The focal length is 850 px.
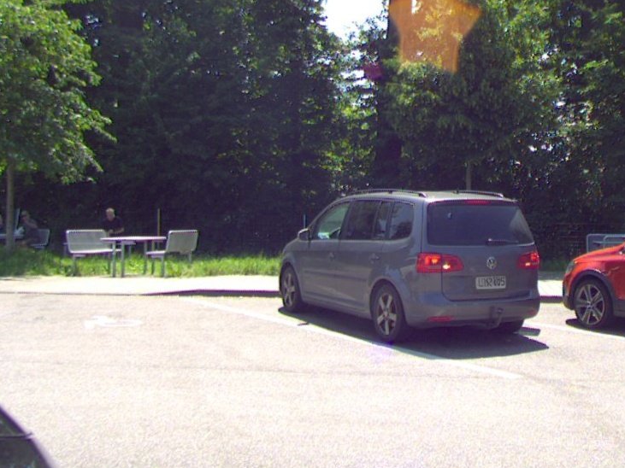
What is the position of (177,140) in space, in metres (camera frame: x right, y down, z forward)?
(-4.18, -2.82, 26.75)

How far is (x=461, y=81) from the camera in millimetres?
17264

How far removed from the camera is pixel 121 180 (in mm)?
27104

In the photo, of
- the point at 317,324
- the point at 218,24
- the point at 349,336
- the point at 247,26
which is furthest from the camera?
the point at 218,24

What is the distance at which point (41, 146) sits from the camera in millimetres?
18567

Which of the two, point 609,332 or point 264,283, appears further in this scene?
point 264,283

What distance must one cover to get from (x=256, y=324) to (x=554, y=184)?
16.4m

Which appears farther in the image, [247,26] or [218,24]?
[218,24]

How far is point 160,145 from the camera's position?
27.7m

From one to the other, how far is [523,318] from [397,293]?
1567mm

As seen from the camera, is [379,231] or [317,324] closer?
[379,231]

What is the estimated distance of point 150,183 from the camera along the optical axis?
107 ft

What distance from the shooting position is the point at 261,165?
94.5ft

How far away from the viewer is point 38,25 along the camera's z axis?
58.5 ft

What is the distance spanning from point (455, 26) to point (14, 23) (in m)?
9.31

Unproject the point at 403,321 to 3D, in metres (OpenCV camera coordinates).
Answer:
(0.97, 0.88, 8.92)

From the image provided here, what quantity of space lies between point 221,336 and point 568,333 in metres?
3.92

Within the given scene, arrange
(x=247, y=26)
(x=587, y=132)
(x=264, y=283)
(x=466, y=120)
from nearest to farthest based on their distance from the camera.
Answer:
(x=264, y=283)
(x=466, y=120)
(x=587, y=132)
(x=247, y=26)

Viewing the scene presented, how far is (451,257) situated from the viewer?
875 cm

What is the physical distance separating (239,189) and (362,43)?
647 centimetres

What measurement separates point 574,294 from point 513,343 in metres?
1.99

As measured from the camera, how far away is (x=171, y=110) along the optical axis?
27.5m

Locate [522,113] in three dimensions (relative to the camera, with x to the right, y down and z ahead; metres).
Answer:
(4.39, -2.42, 17.36)
